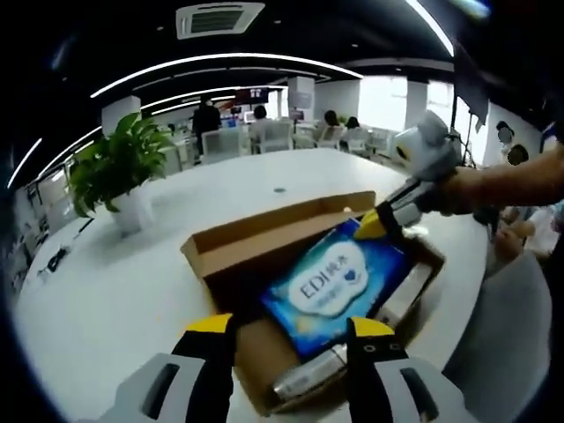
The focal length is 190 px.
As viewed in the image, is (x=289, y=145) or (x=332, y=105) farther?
(x=332, y=105)

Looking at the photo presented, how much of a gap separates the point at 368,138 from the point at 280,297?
15.083ft

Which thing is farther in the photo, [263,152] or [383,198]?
[263,152]

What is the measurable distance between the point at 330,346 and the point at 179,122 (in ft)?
23.231

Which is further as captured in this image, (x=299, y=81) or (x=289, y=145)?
(x=299, y=81)

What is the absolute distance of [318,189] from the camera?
1.980 ft

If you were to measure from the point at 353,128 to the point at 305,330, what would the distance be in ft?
11.824

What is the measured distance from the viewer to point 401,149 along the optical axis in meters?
0.188

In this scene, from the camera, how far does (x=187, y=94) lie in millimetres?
4111

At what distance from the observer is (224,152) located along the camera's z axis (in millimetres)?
1862

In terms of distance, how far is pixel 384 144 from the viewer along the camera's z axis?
148.27 inches

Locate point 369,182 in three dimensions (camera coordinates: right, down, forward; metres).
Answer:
(0.309, -0.194, 0.679)

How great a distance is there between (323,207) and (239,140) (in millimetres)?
1821

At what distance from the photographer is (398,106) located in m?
3.349

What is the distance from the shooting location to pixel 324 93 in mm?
4905

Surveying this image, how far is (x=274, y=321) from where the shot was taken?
0.233 m

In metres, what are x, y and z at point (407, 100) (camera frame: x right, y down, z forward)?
(2.849, -3.250, 3.068)
